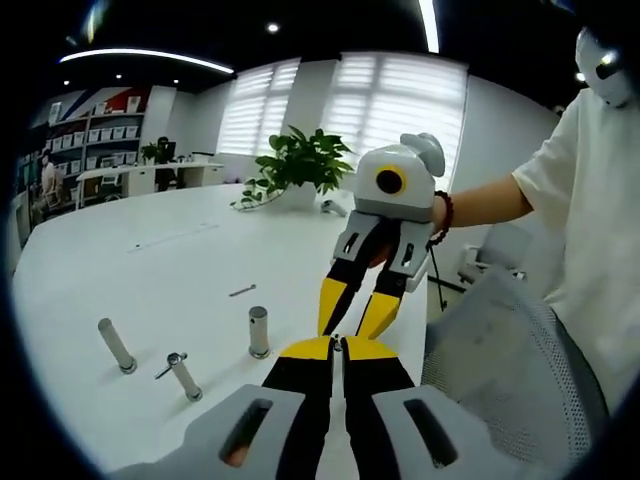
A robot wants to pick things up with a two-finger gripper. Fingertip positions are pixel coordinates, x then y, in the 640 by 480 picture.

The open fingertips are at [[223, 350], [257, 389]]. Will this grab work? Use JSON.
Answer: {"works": false, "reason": "misses"}

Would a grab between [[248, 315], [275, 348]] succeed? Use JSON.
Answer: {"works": true}

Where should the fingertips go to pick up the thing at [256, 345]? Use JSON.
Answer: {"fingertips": [[239, 331], [277, 333]]}

